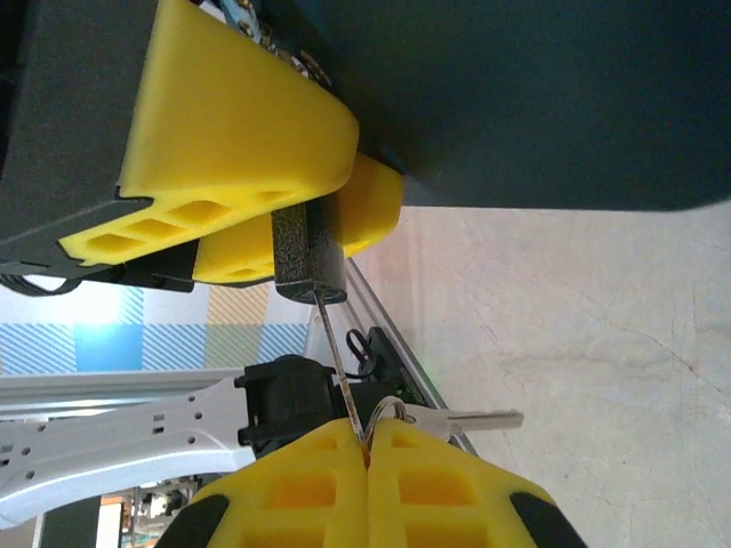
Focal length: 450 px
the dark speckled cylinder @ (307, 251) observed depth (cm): 9
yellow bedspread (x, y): not in this picture
